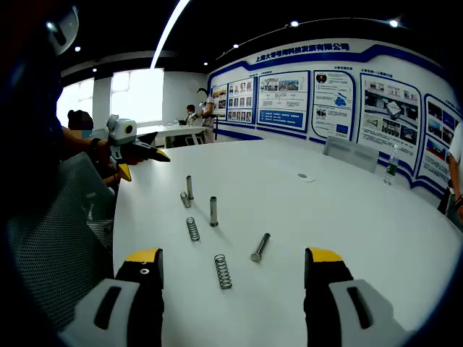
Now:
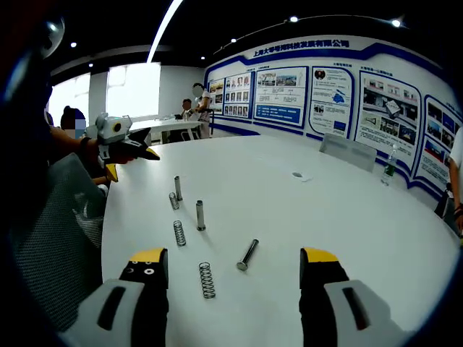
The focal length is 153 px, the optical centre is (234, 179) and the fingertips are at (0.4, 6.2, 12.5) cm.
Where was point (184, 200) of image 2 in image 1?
[195, 199]
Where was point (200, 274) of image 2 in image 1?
[215, 266]
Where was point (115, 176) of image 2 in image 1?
[128, 175]
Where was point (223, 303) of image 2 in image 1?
[237, 295]
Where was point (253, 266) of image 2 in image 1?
[266, 258]
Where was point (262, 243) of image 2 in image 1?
[272, 238]
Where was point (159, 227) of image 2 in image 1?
[171, 224]
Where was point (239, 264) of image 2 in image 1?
[253, 255]
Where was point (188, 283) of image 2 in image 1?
[202, 276]
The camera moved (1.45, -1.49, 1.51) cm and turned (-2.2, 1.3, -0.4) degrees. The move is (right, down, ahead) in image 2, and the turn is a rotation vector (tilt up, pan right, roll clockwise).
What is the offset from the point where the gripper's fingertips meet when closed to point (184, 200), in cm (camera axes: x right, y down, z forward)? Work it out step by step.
Same point in image 1: (195, 199)
Lens distortion: small
Corrected for the turn = (195, 199) rotated by (2.2, -1.3, 0.4) degrees = (191, 193)
Disparity in x = 191 - 184 = 7 px, too small to triangulate
Depth ≈ 33.7 cm
Right of the camera ≈ -11.4 cm
Down from the camera ≈ 5.0 cm
Offset = (right, down, depth) - fingertips = (-11.4, 5.0, 33.7) - (0.4, 6.2, 12.5) = (-11.8, -1.2, 21.2) cm
Between the fingers? no
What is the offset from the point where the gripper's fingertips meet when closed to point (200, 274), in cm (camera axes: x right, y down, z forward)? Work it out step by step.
Same point in image 1: (215, 266)
Lens distortion: too large to triangulate
Depth ≈ 17.7 cm
Right of the camera ≈ -4.7 cm
Down from the camera ≈ 13.1 cm
Offset = (right, down, depth) - fingertips = (-4.7, 13.1, 17.7) - (0.4, 6.2, 12.5) = (-5.1, 6.9, 5.2) cm
Between the fingers? no
